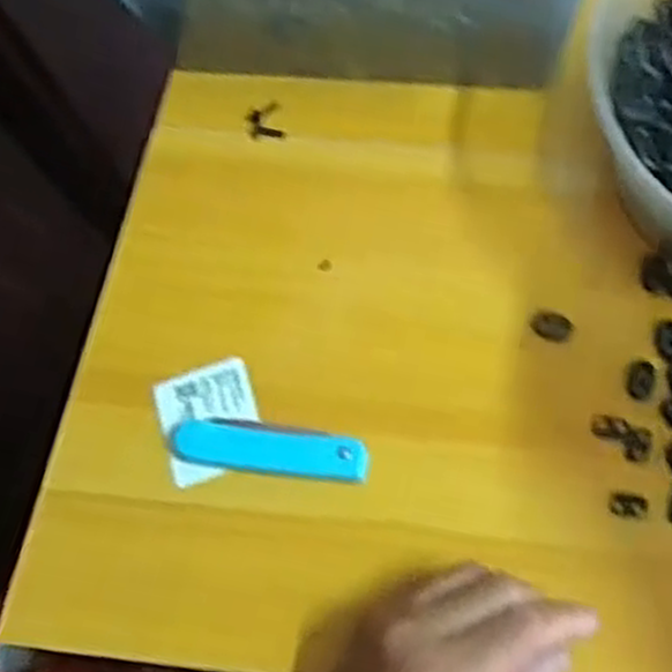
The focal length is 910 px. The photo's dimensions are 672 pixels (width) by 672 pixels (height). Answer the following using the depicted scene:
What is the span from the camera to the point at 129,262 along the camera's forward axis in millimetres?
538

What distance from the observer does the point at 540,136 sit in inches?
20.83

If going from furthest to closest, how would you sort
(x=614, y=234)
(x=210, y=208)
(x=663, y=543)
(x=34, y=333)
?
(x=34, y=333) > (x=210, y=208) > (x=614, y=234) > (x=663, y=543)

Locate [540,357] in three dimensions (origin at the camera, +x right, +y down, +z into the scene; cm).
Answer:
(11.2, 1.1, 48.7)

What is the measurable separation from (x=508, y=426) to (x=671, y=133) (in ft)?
0.601

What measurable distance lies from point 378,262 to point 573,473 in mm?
162

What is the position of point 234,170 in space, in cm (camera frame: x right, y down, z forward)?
(-5.9, -10.0, 55.6)

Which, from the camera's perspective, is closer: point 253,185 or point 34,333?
point 253,185

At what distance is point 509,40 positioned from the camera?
52.5 cm

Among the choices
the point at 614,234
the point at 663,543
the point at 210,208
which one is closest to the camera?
the point at 663,543

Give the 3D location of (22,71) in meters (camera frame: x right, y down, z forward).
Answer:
(-0.217, -0.188, 0.671)

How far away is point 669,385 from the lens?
46.3cm

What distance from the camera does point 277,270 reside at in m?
0.531

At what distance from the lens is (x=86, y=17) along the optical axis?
65.5 cm

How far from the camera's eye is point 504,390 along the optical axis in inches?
19.38

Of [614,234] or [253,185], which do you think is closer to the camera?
[614,234]

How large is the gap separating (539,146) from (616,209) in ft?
0.203

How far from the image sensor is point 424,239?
0.528 m

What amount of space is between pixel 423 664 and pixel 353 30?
360mm

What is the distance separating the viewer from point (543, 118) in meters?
0.532

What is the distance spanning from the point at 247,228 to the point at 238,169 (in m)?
0.040

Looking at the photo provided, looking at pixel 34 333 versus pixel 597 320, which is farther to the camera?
pixel 34 333

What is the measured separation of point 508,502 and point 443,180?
0.192 m
